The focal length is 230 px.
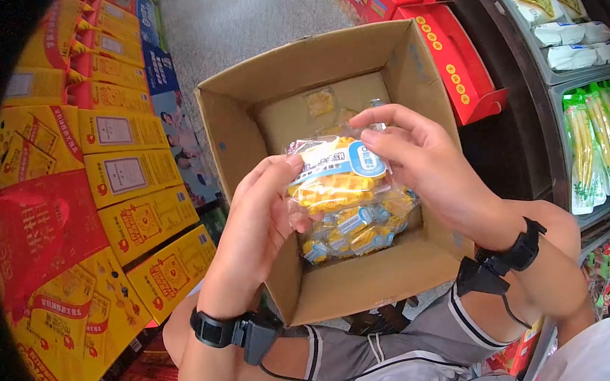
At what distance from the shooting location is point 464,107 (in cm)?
34.8

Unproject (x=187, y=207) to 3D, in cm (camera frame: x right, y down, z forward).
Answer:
(-31.2, 3.9, 53.6)

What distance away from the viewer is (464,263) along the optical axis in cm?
18.0

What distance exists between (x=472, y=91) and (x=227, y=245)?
501 millimetres

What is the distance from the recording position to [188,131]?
0.690 meters

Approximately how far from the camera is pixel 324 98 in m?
0.622

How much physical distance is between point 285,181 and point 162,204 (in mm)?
401

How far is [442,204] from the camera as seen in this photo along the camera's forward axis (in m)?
0.154

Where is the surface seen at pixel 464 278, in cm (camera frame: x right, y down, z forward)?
(15.8, 8.7, 17.2)

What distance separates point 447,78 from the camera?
34.5 centimetres

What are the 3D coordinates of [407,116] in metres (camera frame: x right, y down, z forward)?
(0.093, -0.070, 0.186)

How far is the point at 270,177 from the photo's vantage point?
0.182 meters

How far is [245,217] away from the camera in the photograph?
0.580ft

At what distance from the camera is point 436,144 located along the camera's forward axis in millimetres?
165
